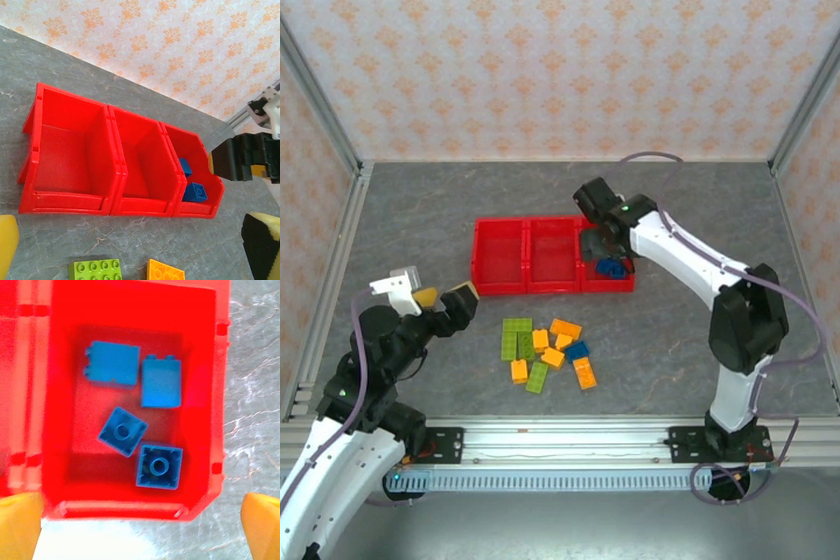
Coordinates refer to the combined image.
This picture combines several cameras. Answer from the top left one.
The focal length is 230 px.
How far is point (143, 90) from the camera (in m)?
0.696
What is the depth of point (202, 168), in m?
0.488
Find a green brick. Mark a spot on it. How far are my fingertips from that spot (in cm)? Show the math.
Where the fingertips would meet: at (128, 225), depth ≈ 9.4 cm
Green brick: at (95, 269), depth ≈ 27.5 cm
Ahead = object depth - fingertip depth = 27.5 - 9.4 = 18.1 cm
Right of the fingertips ≈ -3.7 cm
Down from the fingertips ≈ 12.1 cm
Straight-line distance = √(ahead² + right² + down²) = √(18.1² + (-3.7)² + 12.1²) = 22.1 cm
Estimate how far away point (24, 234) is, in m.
0.278
